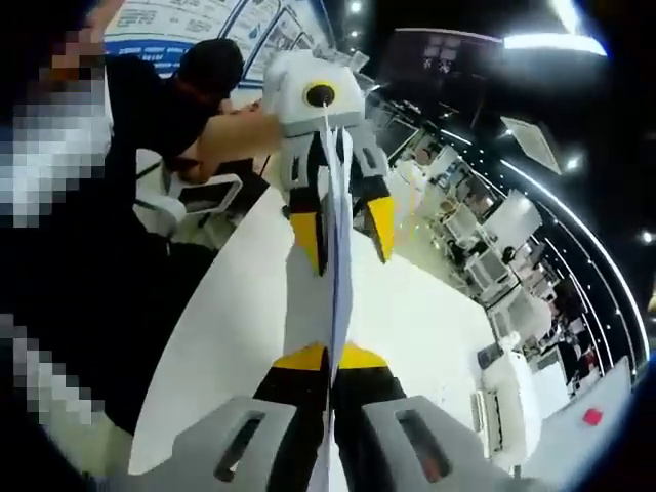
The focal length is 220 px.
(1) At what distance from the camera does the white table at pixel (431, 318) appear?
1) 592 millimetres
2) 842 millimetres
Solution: 1) 592 millimetres
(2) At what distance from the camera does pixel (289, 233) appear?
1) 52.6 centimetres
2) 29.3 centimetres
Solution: 1) 52.6 centimetres
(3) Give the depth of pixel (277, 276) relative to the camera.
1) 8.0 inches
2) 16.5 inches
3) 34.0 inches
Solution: 2) 16.5 inches
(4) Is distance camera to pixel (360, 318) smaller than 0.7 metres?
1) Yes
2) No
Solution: 1) Yes
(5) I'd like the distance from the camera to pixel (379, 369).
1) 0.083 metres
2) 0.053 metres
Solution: 1) 0.083 metres
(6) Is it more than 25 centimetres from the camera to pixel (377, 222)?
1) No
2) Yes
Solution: 1) No
